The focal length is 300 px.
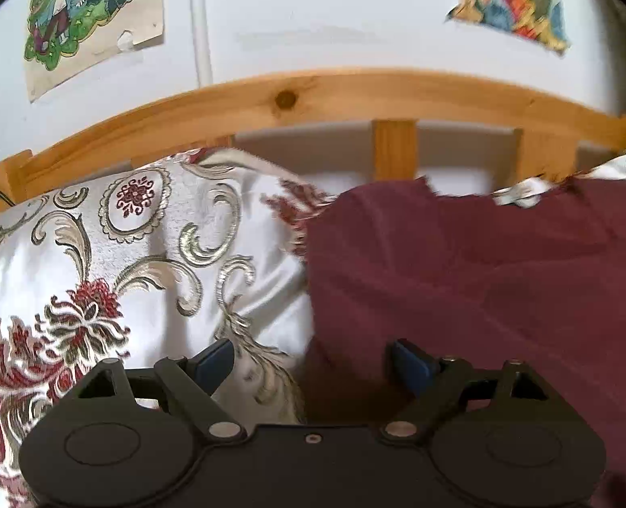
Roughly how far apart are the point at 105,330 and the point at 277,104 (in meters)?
0.242

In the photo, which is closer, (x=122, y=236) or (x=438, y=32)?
(x=122, y=236)

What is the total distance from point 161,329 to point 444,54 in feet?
1.373

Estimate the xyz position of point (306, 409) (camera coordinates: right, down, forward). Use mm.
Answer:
(-4, 86, 151)

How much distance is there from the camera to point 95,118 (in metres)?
0.294

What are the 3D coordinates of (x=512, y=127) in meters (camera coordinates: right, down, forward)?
(0.231, -0.152, 0.272)

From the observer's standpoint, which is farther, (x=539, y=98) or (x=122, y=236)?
(x=539, y=98)

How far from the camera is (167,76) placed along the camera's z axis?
29.0cm

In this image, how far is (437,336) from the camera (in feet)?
0.523

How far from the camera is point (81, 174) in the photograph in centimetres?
26.4

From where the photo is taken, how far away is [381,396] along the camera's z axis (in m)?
0.135

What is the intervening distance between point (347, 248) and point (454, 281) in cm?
8.0

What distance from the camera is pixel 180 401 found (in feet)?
0.219

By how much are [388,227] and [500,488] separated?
0.210 m

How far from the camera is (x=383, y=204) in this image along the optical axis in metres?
0.254

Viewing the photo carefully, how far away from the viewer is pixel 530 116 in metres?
0.263

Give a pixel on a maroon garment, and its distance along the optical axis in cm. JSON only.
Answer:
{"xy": [472, 267], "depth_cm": 19.0}

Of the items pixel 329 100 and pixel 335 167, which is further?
pixel 335 167
